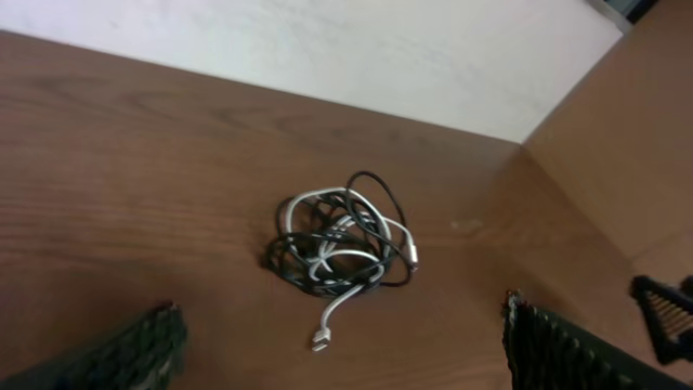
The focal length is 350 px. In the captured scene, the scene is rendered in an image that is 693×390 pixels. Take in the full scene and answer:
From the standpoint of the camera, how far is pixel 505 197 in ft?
2.42

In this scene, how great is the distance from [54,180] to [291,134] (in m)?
0.30

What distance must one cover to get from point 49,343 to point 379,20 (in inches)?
23.79

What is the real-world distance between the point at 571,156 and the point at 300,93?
739 millimetres

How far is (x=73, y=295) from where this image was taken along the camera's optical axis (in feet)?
0.90

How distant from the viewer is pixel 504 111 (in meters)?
0.91

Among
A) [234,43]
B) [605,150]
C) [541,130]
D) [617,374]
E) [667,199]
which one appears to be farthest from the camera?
[541,130]

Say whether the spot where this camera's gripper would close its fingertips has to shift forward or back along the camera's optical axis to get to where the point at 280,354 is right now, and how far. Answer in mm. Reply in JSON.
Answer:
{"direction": "forward", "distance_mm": 217}

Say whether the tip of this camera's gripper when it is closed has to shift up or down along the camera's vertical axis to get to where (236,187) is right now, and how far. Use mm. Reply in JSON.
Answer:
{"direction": "up", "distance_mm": 43}

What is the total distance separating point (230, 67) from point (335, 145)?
0.21 metres

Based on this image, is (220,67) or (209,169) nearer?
(209,169)

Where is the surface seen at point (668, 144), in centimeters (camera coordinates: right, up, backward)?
(70.0, 11.2, -76.3)

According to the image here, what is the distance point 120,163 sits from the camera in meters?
0.38

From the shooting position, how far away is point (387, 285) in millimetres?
420

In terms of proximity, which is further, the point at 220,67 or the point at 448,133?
the point at 448,133

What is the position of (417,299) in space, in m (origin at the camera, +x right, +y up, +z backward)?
(0.083, -0.127, -0.429)

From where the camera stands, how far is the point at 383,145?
0.66 metres

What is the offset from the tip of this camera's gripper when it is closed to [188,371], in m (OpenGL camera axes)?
(-0.125, -0.104, -0.178)

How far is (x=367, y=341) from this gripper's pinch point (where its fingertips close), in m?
0.29

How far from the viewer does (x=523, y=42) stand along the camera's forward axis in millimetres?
763

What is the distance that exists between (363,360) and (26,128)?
0.41 metres

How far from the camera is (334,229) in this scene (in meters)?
0.36

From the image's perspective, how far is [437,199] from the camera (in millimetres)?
610

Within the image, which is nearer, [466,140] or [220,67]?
[220,67]

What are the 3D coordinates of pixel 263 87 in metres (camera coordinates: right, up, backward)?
(-0.150, 0.190, -0.615)

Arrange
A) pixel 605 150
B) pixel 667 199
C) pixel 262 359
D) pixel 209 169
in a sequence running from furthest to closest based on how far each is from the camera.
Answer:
pixel 605 150 > pixel 667 199 > pixel 209 169 > pixel 262 359

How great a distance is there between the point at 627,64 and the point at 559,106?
17.1cm
